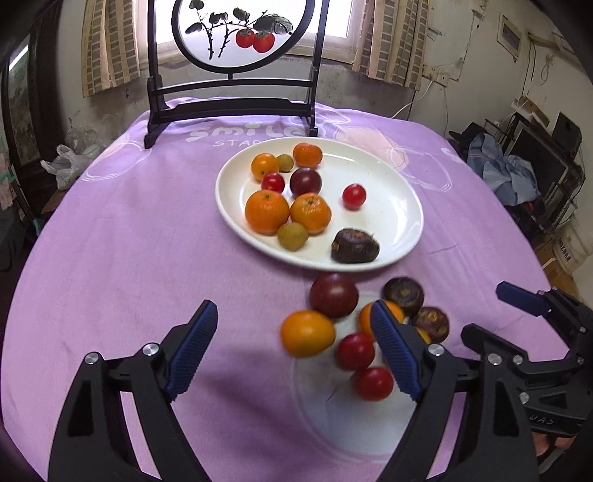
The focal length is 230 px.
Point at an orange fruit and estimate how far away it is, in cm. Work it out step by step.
Pixel: (266, 208)
Edges: (250, 226), (281, 195)
Size in the image = √((281 - 250)² + (226 - 195)²) = 44 px
Physical size ≈ 4.3 cm
Distance = focal length · physical size / size in the image = 230 · 4.3 / 44 = 22.5 cm
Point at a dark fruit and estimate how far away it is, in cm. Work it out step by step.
Pixel: (334, 291)
Edges: (309, 295), (358, 295)
Size in the image = 358 - 309 = 49 px
Physical size ≈ 4.0 cm
Distance = focal length · physical size / size in the image = 230 · 4.0 / 49 = 18.8 cm
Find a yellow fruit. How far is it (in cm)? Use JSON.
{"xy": [307, 333], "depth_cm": 15.2}
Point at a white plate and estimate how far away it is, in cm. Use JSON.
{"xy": [390, 215], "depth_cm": 27.8}
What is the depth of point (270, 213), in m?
0.214
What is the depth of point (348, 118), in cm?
49.3
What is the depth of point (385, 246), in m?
0.239
